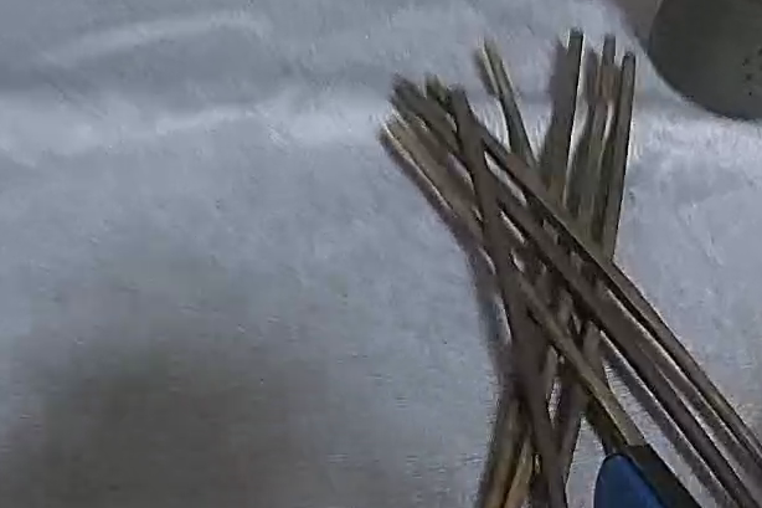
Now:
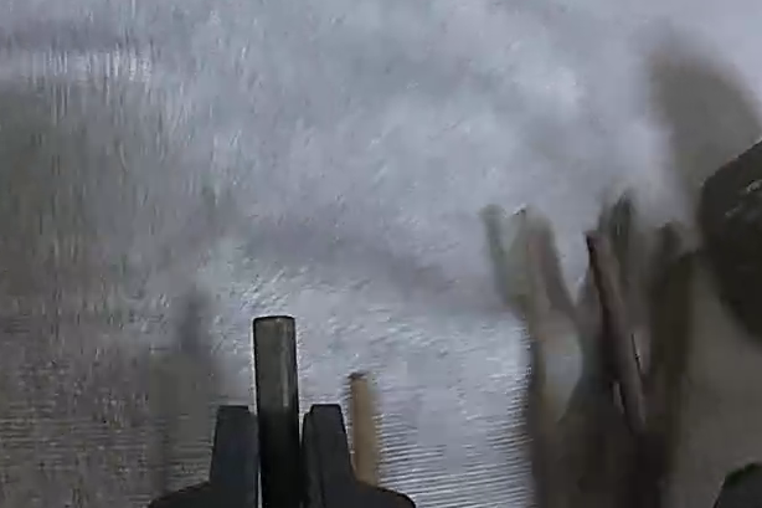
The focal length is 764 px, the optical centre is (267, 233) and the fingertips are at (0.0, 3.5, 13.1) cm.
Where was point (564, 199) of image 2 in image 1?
[528, 42]
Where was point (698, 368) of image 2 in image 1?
[648, 120]
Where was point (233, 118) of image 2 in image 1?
[298, 31]
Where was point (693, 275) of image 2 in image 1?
[634, 66]
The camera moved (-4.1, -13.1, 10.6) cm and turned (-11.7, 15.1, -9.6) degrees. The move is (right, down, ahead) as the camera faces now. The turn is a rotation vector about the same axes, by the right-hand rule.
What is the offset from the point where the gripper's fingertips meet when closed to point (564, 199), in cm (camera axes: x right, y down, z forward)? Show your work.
In image 1: (528, 42)
Lens distortion: noticeable, but triangulation still works here
Corrected for the turn = (528, 42) rotated by (11.7, -15.1, 9.6) degrees = (369, -87)
Parallax in y = -87 - 199 = -286 px
Pixels from centre = -87 - 233 = -320 px
Depth = (focal length * move down - pixels from centre * move ahead) / parallax = (764 * (-13.1) - (-320) * 10.6) / (-286) = (-10008.4 - (-3392)) / (-286) = -6616.4 / (-286) = 23.1 cm
Right of the camera: about 9.5 cm
Down from the camera: about -1.1 cm
From the fingertips = (right, down, depth) - fingertips = (9.5, -1.1, 23.1) - (0.0, 3.5, 13.1) = (9.5, -4.6, 10.0) cm
Between the fingers? no
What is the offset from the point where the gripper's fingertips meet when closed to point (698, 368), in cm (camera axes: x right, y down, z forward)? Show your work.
In image 1: (648, 120)
Lens distortion: noticeable, but triangulation still works here
Corrected for the turn = (648, 120) rotated by (11.7, -15.1, 9.6) degrees = (457, 19)
Parallax in y = 19 - 368 = -349 px
Pixels from centre = 19 - 233 = -214 px
Depth = (focal length * move down - pixels from centre * move ahead) / parallax = (764 * (-13.1) - (-214) * 10.6) / (-349) = (-10008.4 - (-2268.4)) / (-349) = -7740 / (-349) = 22.2 cm
Right of the camera: about 14.4 cm
Down from the camera: about 4.5 cm
From the fingertips = (right, down, depth) - fingertips = (14.4, 4.5, 22.2) - (0.0, 3.5, 13.1) = (14.4, 1.0, 9.1) cm
Between the fingers? no
